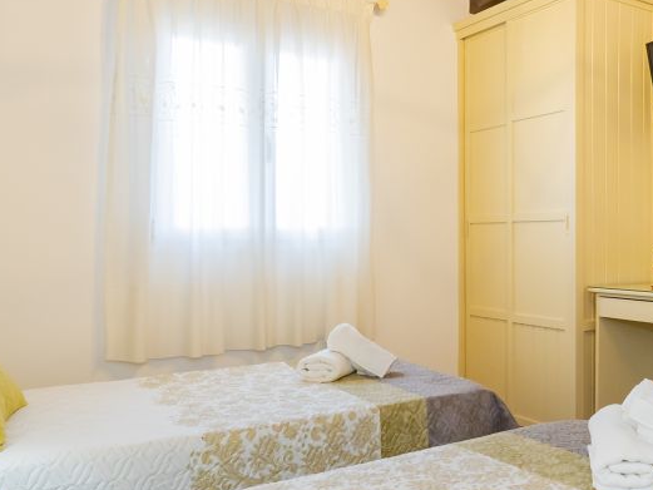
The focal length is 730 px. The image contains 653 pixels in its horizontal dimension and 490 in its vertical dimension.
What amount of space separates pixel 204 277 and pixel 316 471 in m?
1.61

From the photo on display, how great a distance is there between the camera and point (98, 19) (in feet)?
12.0

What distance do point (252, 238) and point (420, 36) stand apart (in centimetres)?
158

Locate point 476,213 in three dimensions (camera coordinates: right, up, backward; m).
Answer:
(0.91, 0.19, -4.27)

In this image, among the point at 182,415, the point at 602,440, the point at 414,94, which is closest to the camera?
the point at 602,440

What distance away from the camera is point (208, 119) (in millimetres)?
3740

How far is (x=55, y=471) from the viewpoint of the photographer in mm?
2050

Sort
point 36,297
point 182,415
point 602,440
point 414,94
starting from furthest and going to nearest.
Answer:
point 414,94, point 36,297, point 182,415, point 602,440

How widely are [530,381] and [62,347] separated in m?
2.23

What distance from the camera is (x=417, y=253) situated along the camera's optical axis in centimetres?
430

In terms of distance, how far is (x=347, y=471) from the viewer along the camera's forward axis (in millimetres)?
1769

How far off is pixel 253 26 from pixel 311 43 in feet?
1.00

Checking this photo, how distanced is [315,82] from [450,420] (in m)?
2.13

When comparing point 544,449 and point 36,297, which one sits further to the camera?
point 36,297

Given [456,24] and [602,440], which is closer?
[602,440]

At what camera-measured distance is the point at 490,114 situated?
410cm

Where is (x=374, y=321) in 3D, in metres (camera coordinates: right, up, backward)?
(0.29, -0.42, -4.07)

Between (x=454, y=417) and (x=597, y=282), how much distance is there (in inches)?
55.0

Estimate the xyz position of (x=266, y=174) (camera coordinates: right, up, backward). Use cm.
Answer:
(-26, 36, -383)

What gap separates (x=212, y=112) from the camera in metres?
3.74

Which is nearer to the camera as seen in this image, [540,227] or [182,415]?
[182,415]

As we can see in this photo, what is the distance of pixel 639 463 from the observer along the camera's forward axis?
1.43 metres

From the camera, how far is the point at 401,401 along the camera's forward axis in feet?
8.02
